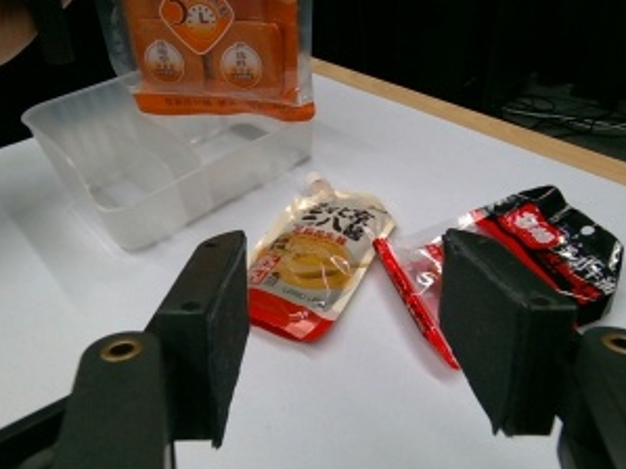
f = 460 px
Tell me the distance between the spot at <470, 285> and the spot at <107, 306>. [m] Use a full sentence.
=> The distance of the spot at <470, 285> from the spot at <107, 306> is about 0.307 m.
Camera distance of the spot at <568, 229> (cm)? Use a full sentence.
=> From the viewpoint of this photo, the spot at <568, 229> is 32.6 cm away.
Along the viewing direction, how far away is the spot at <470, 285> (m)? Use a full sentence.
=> The spot at <470, 285> lies at roughly 0.090 m from the camera.
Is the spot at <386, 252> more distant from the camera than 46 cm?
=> no
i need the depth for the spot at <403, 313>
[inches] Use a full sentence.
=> In this image, the depth of the spot at <403, 313> is roughly 12.3 in.
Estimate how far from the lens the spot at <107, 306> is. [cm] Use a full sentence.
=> The spot at <107, 306> lies at roughly 33.3 cm from the camera.
